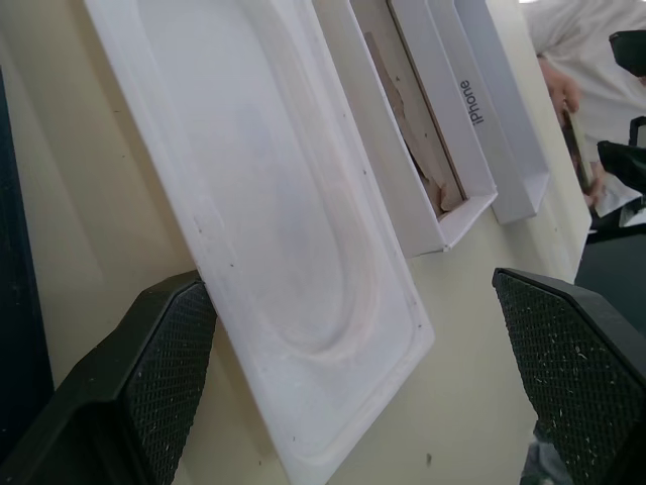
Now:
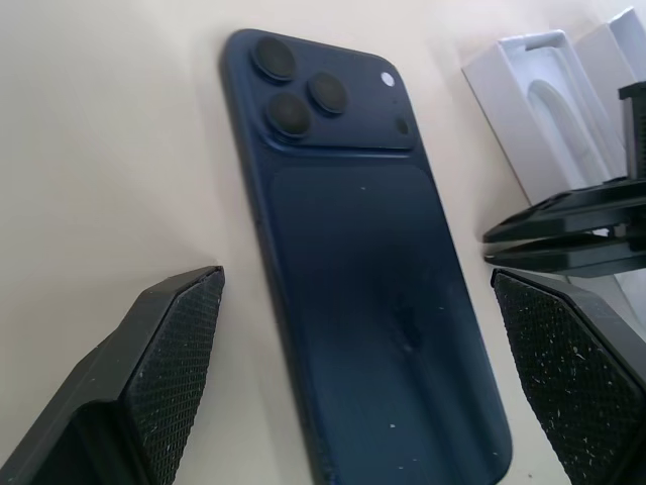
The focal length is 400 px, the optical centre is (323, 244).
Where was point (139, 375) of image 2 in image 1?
on the gripper
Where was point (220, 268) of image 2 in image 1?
moved
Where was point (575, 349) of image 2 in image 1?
on the gripper
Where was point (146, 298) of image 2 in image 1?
on the gripper
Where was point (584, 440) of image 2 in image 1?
on the gripper
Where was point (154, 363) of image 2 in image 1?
on the gripper
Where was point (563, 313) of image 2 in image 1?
on the gripper
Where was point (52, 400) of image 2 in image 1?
on the gripper
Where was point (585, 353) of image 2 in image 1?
on the gripper
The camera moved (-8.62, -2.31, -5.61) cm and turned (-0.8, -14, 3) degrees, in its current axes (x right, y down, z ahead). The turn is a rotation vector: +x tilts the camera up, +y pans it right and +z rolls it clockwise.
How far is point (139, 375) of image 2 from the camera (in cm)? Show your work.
In image 1: it moves with the camera, so can't triangulate
Depth ≈ 5.9 cm
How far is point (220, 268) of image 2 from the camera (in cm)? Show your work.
In image 1: it moved, so can't triangulate
Depth ≈ 9.9 cm
